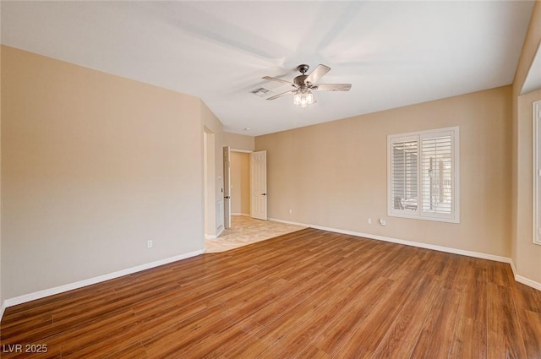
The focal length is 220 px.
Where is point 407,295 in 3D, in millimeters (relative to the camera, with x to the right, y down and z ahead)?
(1642, 1384, 2637)

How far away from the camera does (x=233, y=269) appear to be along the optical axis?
11.2ft

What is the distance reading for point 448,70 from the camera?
9.91ft

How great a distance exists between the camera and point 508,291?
2660mm

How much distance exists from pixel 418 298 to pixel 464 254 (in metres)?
2.19

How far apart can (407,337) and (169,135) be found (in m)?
3.98

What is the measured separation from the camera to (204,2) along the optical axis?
1.84m

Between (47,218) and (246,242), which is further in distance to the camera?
(246,242)

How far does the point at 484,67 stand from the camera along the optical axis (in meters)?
2.95

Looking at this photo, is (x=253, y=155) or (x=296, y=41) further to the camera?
(x=253, y=155)

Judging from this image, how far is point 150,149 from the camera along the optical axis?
347cm

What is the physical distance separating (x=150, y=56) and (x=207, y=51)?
721 mm

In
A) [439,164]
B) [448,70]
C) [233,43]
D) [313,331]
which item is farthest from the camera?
[439,164]

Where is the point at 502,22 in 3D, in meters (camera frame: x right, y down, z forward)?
(2.18, -1.47, 2.07)

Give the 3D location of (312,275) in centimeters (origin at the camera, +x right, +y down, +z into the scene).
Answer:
(60, 138, 316)

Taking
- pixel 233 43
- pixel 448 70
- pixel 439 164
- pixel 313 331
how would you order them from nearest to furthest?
pixel 313 331 → pixel 233 43 → pixel 448 70 → pixel 439 164

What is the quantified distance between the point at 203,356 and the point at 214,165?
13.1 ft

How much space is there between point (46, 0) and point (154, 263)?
10.8 feet

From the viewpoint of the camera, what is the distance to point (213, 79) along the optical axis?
3.28 metres

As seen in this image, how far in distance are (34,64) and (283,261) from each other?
4175mm

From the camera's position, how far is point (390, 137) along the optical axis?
4.73m

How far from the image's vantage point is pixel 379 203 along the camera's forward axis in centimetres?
494

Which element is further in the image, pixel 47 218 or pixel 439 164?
pixel 439 164
